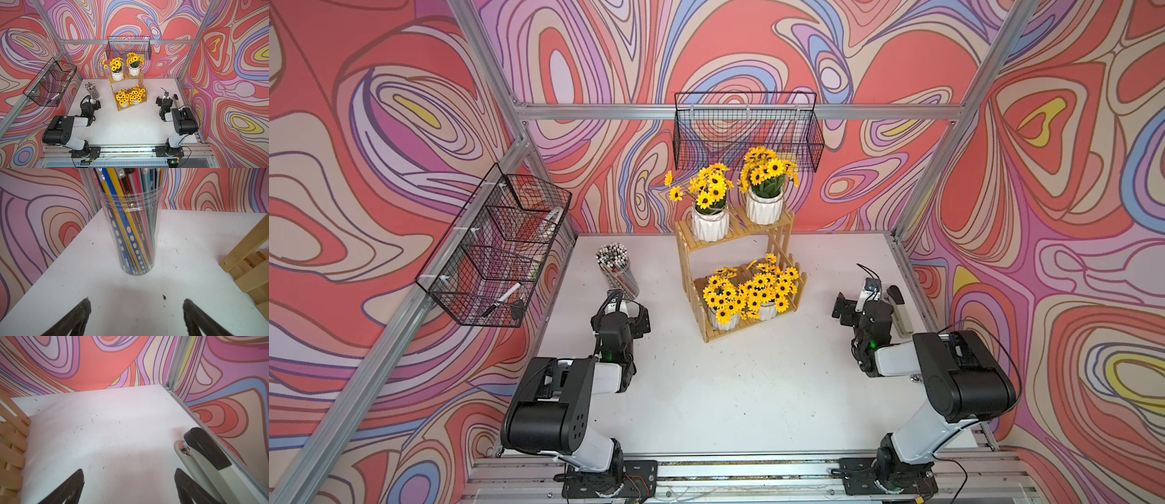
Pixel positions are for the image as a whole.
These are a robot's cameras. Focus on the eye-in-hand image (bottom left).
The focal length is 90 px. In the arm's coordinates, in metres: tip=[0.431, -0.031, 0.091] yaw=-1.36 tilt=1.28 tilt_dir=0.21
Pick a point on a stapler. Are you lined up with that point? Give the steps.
Stapler: at (207, 448)
Spot straight below the gripper: (129, 493)
Error right in the image ≈ 0.116 m
Error up in the image ≈ 0.043 m
Image right, in the arm's axes = (cos(yaw), sin(yaw)) = (cos(-1.36), sin(-1.36)) = (0.209, -0.978)
Image up, in the arm's axes = (-sin(yaw), cos(yaw)) = (0.978, 0.209)
Move = error right × image right + error up × image up = 0.116 × (0.209, -0.978) + 0.043 × (0.978, 0.209) = (0.066, -0.104) m
Goal = tip + move = (0.431, -0.031) + (0.066, -0.104) = (0.497, -0.135) m
Length of the move = √(0.066² + (-0.104)²) = 0.123 m
Lined up (within 0.02 m)? 0.123 ≥ 0.02, so no
